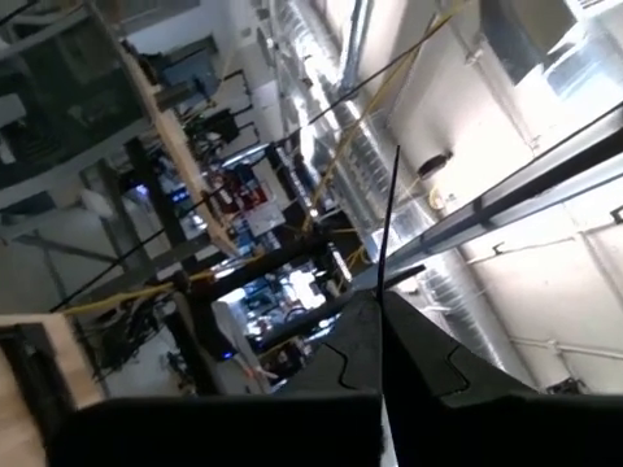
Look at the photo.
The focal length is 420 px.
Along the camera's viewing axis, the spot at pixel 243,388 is one hundred fourteen centimetres out.
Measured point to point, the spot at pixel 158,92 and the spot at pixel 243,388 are two hundred eighteen centimetres apart.
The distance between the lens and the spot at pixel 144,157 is two hundred ninety-three centimetres.
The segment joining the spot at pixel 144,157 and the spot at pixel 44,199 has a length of one hundred thirty-two centimetres.
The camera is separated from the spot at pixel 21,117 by one hundred forty-nine centimetres.
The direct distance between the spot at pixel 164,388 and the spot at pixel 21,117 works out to two hundred forty-seven centimetres.
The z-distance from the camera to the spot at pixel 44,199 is one hundred sixty-seven centimetres.
